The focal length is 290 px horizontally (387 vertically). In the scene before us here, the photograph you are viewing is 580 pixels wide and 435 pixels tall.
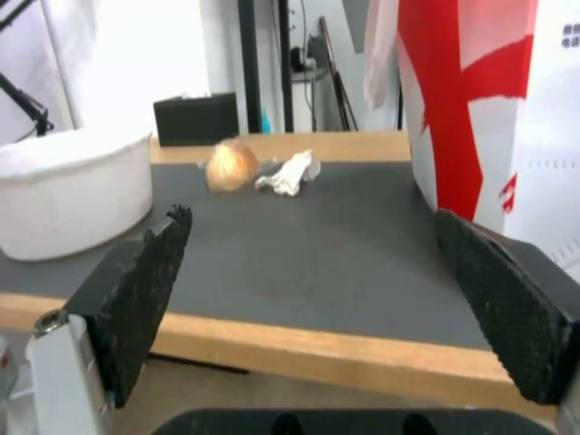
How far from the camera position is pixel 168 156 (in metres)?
0.756

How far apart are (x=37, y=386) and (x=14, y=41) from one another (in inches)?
48.14

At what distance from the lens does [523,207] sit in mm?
231

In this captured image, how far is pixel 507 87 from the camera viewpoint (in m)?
0.213

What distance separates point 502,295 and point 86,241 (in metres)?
0.435

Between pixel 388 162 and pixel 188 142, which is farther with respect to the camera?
pixel 188 142

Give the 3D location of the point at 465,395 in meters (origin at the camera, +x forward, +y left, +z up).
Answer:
(0.234, -0.140, -0.107)

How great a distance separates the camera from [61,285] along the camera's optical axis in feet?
1.061

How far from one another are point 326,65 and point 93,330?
2.704 meters

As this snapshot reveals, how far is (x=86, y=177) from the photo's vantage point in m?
0.352

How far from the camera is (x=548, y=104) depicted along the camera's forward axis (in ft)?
0.683

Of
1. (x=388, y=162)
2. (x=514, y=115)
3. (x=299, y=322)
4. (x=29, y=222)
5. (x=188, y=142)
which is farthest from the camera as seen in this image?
(x=188, y=142)

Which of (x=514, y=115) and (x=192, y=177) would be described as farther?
(x=192, y=177)

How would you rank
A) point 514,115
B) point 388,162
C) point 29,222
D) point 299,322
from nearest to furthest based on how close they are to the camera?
point 514,115, point 299,322, point 29,222, point 388,162

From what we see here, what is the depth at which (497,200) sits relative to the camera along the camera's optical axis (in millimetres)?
237

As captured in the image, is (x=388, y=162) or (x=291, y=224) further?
(x=388, y=162)

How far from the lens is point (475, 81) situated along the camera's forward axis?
0.229m

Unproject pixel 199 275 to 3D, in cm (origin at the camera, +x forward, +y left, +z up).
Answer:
(33.2, 10.5, -4.9)

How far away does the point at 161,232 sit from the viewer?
104 millimetres

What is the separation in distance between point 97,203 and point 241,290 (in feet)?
0.718

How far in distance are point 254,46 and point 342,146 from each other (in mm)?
496

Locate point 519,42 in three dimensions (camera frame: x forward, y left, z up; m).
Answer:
(0.202, -0.159, 0.091)

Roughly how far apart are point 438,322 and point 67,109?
1.237 metres
